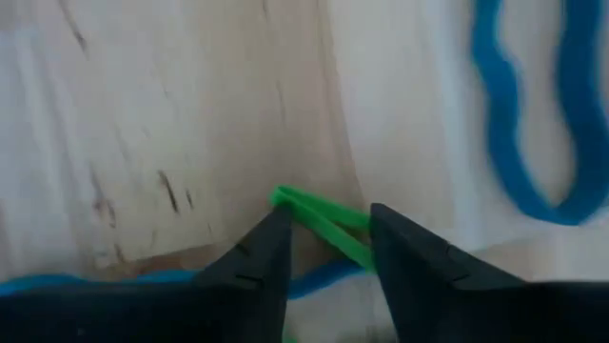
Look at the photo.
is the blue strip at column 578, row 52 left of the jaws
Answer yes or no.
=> No
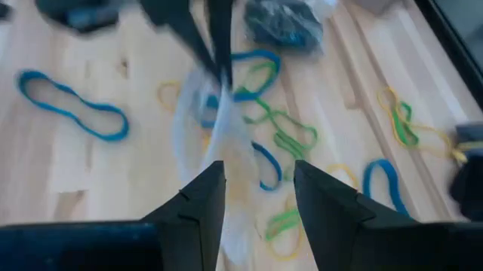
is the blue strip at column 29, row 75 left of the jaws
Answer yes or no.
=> Yes
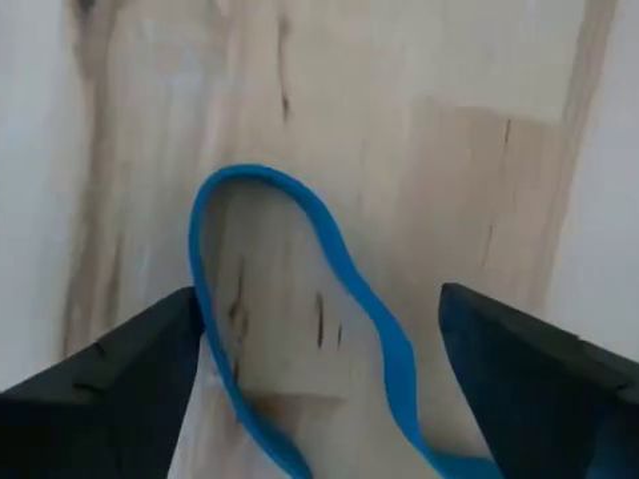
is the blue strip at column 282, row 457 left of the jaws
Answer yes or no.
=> Yes
